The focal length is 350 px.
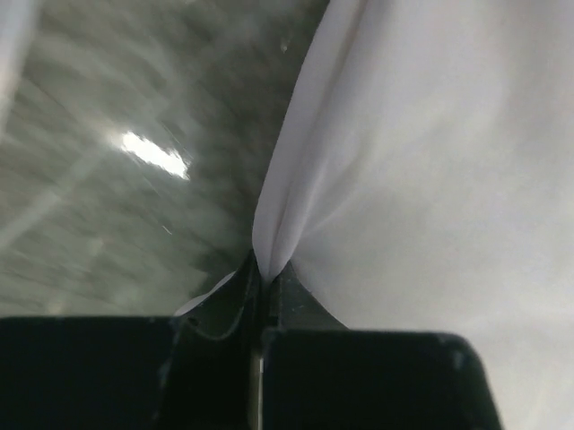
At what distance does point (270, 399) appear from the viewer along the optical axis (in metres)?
0.030

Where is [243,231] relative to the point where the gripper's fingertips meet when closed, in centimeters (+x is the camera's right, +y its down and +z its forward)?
(-1.2, -1.2, 0.2)

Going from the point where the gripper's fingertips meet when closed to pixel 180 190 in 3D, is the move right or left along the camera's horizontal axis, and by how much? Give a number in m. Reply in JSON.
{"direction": "left", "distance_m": 0.036}

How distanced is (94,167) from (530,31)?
167 millimetres

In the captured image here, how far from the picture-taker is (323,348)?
0.032 metres

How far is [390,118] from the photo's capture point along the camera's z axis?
0.429 feet

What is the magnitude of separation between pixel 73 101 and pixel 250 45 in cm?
6.4

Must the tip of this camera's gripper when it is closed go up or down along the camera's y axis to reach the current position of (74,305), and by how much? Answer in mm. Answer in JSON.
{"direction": "down", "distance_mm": 23}

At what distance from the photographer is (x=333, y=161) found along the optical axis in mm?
135

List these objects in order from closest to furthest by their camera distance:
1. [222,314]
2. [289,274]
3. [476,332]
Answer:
[222,314] < [289,274] < [476,332]

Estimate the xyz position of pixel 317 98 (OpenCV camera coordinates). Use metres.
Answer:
(0.011, -0.043, 0.127)

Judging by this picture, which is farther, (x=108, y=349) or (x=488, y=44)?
(x=488, y=44)

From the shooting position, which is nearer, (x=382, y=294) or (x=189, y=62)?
(x=189, y=62)

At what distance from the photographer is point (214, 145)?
0.132m

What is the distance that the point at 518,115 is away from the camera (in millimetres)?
139

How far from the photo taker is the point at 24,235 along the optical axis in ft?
0.462

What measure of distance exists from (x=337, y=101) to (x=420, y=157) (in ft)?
0.139

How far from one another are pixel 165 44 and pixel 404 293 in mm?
149

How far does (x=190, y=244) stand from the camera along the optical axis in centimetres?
15.1

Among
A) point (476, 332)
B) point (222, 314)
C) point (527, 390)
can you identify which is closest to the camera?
point (222, 314)

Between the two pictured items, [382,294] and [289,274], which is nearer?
[289,274]

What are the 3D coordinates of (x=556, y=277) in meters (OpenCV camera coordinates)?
(0.139, 0.031, 0.179)

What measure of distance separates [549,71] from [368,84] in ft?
0.233

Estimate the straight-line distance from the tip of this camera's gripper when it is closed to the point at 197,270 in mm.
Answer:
35

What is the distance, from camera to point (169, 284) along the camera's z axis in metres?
0.159

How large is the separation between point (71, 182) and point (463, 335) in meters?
0.205

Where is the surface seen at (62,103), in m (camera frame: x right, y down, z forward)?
(-0.077, -0.039, 0.120)
